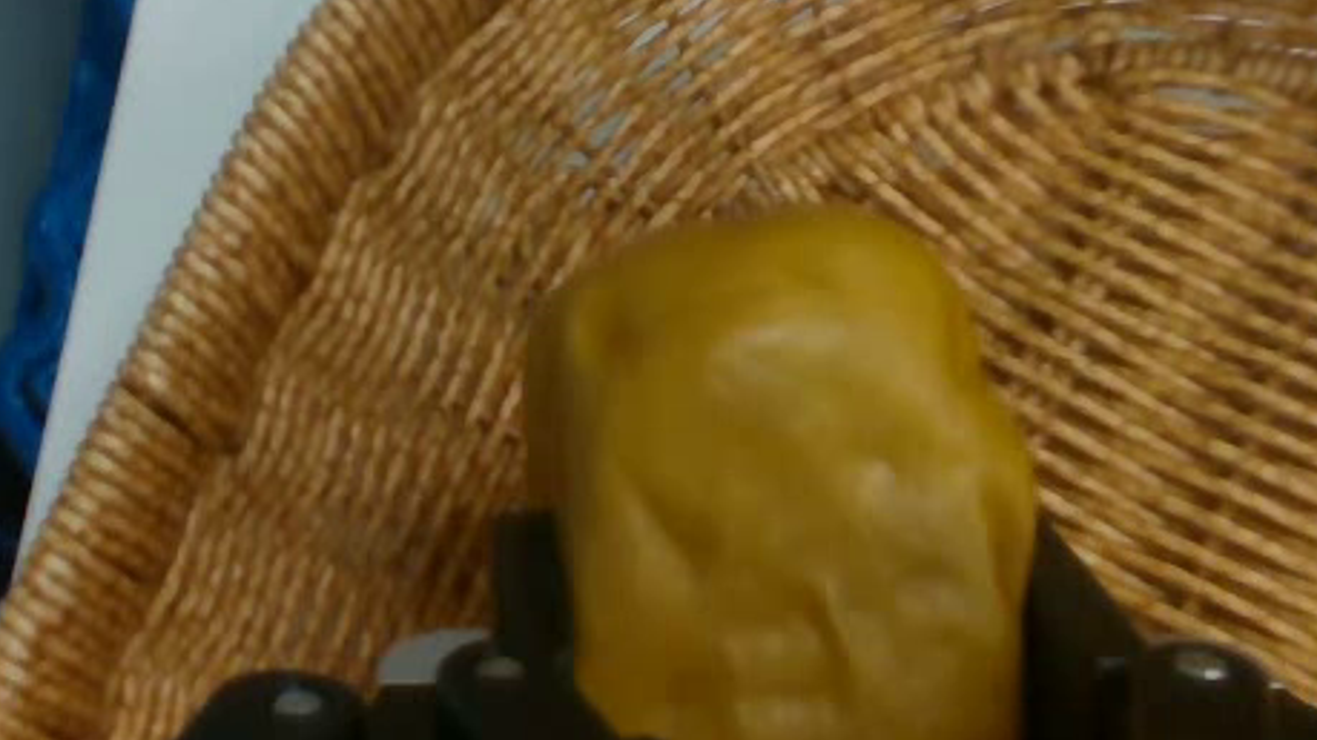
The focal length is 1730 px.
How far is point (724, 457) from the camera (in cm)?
15.7
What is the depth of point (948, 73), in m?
0.28
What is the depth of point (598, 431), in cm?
16.3
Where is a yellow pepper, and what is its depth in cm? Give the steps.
Pixel: (779, 460)
Edges: (571, 581), (1034, 518)
Apparent size = √((1034 - 571)² + (581 - 518)²) = 467 px
Actual size ≈ 4.3 cm
Depth = focal length · actual size / apparent size = 1730 · 4.3 / 467 = 15.9 cm
